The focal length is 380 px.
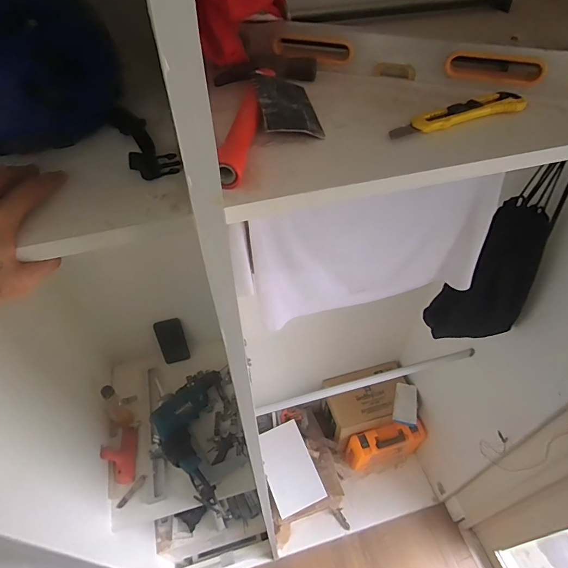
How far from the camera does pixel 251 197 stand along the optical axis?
343 millimetres

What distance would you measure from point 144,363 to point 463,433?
1225 mm

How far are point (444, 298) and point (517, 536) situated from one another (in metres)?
1.19

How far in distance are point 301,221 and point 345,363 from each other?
1.31 m

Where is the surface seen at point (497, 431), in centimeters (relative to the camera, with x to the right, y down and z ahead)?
(69.5, 48.2, 126.8)

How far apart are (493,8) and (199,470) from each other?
3.941 ft

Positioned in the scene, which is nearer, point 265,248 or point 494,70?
point 494,70

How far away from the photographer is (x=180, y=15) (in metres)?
0.16

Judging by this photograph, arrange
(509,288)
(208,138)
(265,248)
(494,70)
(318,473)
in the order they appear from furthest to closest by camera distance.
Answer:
(318,473)
(509,288)
(265,248)
(494,70)
(208,138)

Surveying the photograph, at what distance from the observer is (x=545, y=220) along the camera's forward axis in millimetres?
817

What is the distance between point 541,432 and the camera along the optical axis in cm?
105.5

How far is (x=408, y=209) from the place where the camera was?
0.70 metres

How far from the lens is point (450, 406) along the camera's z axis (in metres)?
1.51

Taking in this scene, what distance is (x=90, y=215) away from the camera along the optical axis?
1.069ft

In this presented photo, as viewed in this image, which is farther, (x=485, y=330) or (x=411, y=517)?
(x=411, y=517)

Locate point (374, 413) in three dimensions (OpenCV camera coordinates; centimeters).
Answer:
(39.7, 57.1, 170.5)

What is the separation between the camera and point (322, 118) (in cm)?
43.4

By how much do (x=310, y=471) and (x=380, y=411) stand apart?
15.59 inches

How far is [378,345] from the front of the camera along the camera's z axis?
1.82 metres

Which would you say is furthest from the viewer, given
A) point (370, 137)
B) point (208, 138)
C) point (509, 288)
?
point (509, 288)

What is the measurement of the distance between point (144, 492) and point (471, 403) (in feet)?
3.64

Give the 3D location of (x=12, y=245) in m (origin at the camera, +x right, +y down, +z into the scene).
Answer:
(-0.217, -0.031, 0.300)

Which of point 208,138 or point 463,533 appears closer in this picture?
point 208,138
